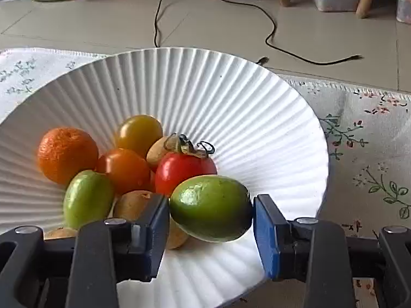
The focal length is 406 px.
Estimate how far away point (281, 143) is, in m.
0.23
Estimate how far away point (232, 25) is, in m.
1.05
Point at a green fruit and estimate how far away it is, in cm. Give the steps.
Pixel: (211, 208)
Edges: (211, 175), (211, 241)
Span in the image = 241 - 175 = 66 px
Real span ~ 2.3 cm
Distance = focal length * real span / span in the image = 406 * 2.3 / 66 = 14.1 cm
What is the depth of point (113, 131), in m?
0.27
